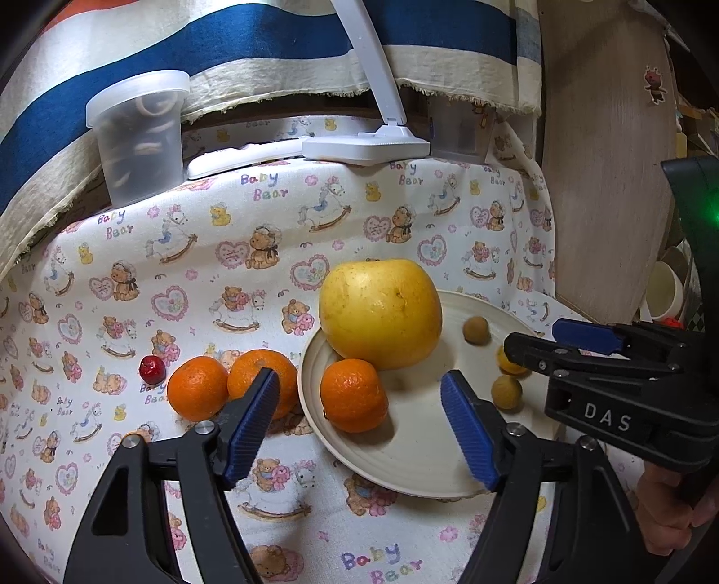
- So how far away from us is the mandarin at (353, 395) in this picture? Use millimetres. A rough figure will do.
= 146
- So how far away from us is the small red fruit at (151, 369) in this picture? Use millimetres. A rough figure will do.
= 183
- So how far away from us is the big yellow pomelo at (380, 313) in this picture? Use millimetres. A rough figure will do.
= 161
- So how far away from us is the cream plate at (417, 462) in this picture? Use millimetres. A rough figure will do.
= 143
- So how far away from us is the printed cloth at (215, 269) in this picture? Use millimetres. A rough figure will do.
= 209
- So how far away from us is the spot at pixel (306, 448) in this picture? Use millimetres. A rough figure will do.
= 157
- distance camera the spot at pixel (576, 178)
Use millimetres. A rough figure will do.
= 248
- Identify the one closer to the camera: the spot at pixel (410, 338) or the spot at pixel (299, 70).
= spot at pixel (410, 338)
